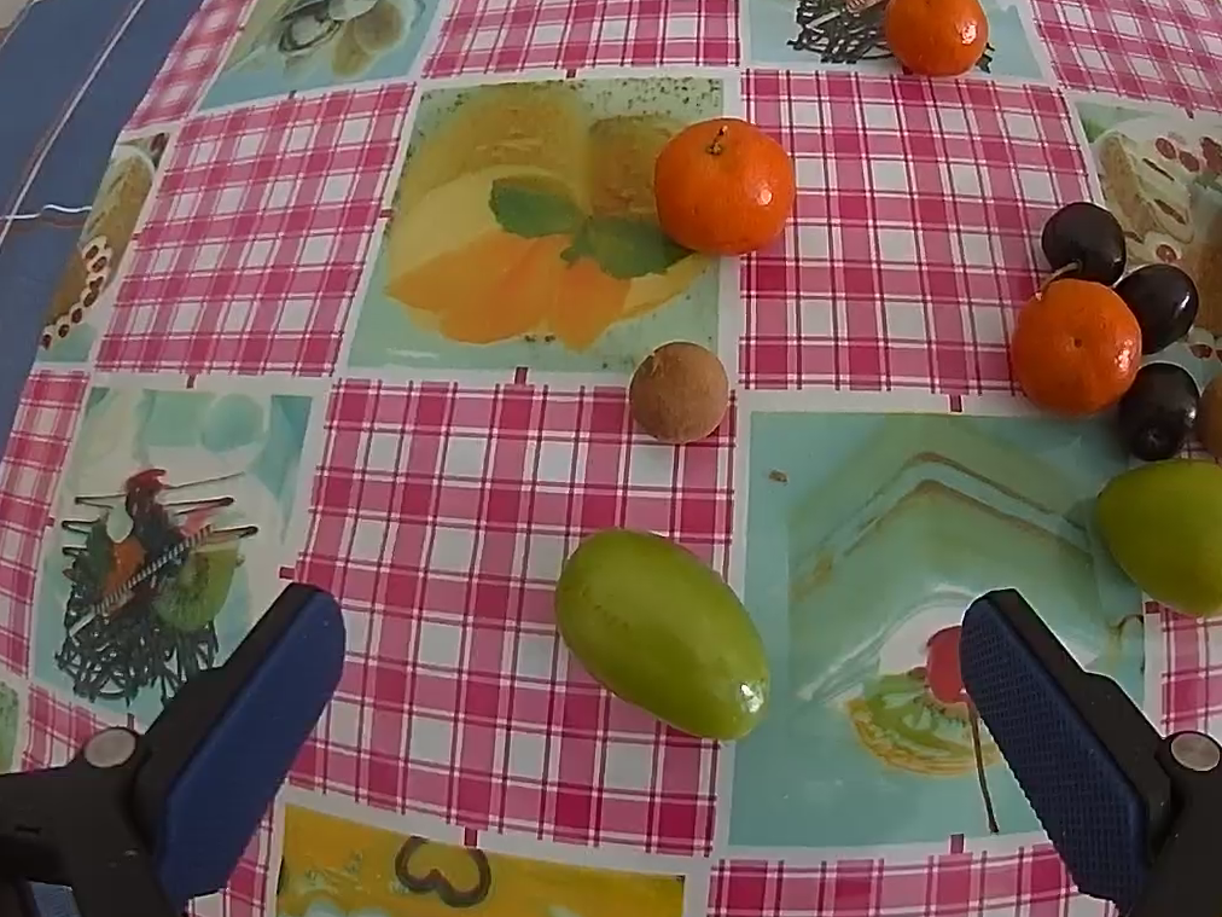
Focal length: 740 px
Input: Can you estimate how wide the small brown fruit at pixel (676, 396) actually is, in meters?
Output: Roughly 0.025 meters.
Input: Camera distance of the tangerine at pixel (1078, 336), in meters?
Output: Roughly 0.166 meters.
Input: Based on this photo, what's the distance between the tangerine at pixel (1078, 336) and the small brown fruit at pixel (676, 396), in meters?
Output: Roughly 0.105 meters.
